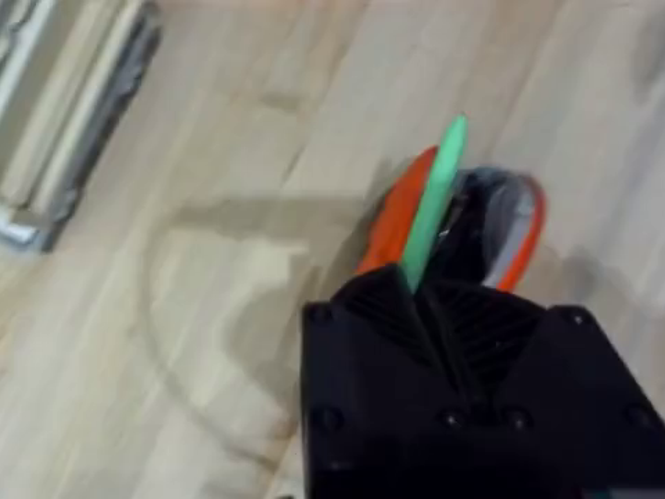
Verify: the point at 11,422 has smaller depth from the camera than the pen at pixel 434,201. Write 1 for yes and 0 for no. 0
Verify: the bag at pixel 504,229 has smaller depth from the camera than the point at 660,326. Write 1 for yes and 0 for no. 1
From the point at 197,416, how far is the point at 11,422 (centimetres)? roughly 14 centimetres
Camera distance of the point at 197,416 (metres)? roughly 0.37 metres
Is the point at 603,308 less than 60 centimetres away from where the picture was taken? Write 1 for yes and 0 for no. 1
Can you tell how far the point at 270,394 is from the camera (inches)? roughly 15 inches
